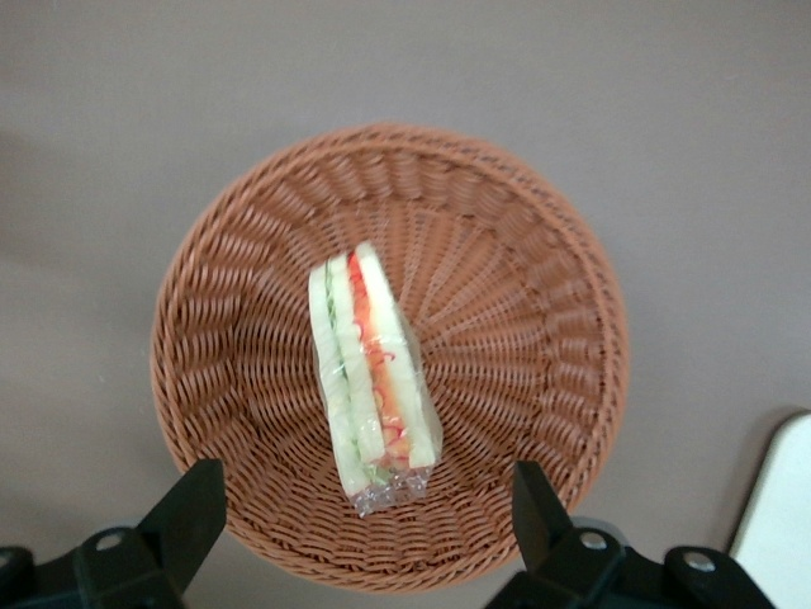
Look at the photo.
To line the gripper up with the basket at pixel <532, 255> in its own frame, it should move 94 mm to the right and 61 mm up.
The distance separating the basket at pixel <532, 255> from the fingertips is 203 mm.
